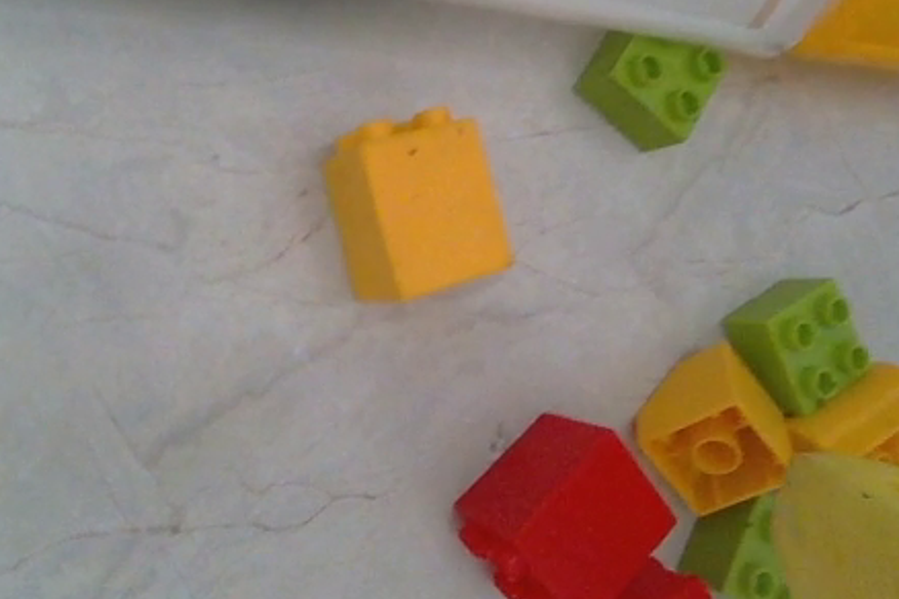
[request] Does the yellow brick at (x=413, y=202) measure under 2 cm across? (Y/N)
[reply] N.
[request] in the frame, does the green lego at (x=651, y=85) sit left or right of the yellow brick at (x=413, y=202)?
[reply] Right.
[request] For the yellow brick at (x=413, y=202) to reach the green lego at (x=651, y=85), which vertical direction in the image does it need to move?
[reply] Up.
